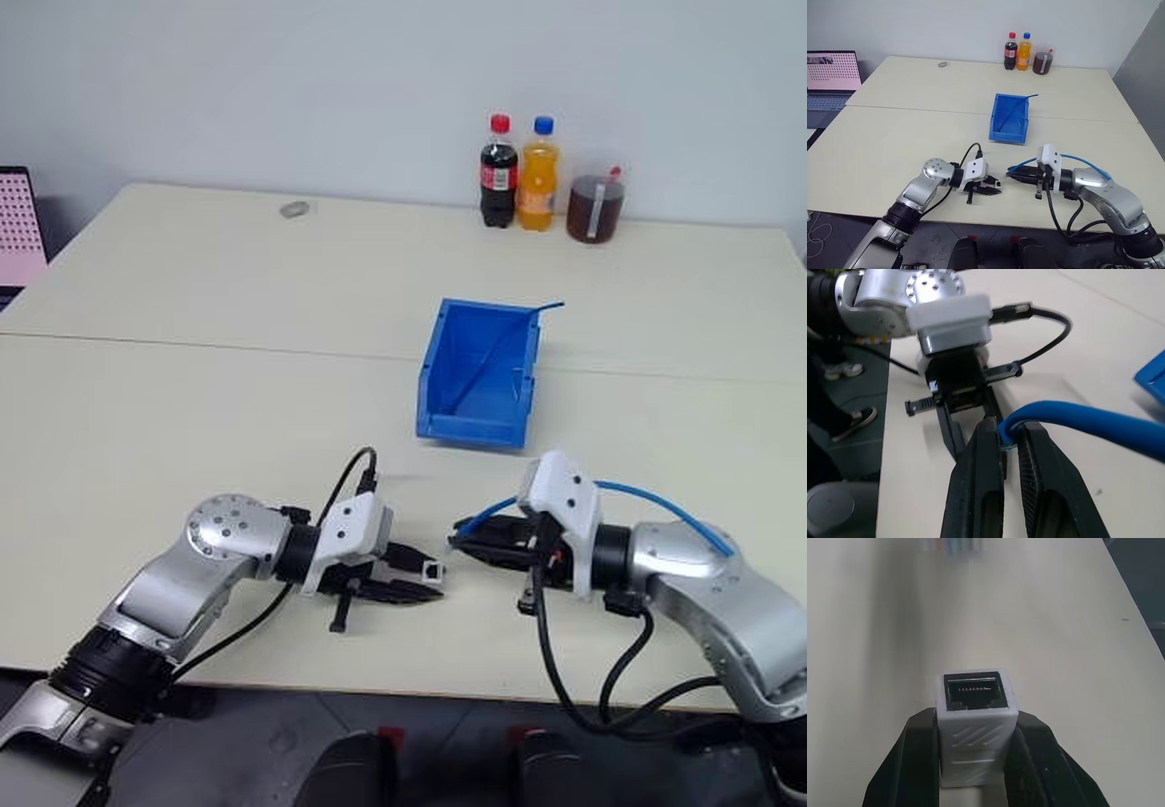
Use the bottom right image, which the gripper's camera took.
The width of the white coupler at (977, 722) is 2 centimeters.
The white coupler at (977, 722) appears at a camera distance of 8 centimeters.
